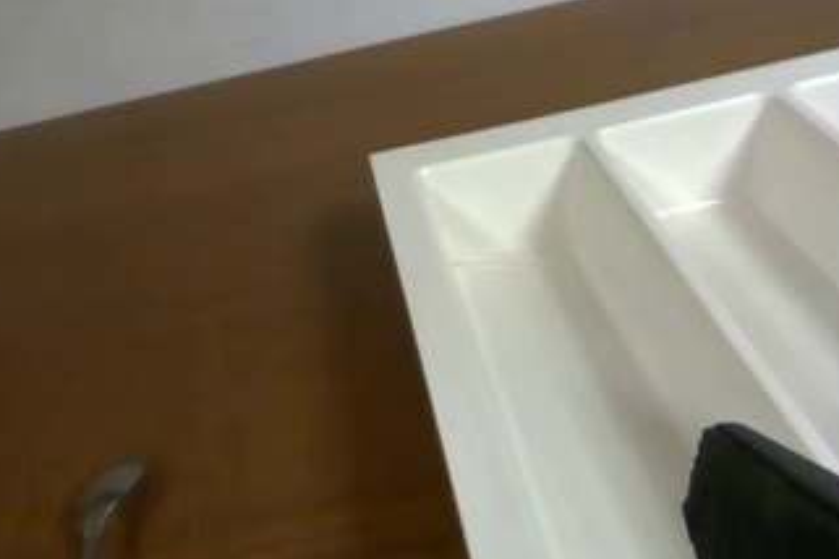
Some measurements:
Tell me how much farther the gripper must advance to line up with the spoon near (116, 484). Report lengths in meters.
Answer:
0.163m.
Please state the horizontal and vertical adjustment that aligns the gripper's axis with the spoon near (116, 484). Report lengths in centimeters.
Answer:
It's 6.7cm left and 17.2cm down.
